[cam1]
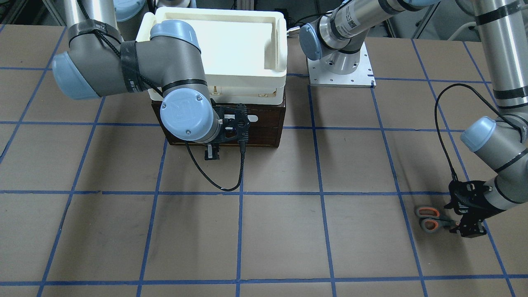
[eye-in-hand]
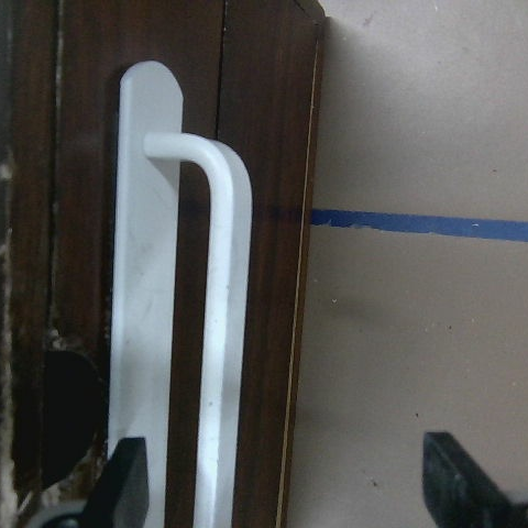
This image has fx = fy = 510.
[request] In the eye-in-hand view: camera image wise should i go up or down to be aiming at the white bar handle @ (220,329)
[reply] Up
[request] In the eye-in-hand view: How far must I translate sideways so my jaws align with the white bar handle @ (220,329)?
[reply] 0.019 m left
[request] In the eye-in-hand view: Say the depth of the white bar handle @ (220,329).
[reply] 0.150 m
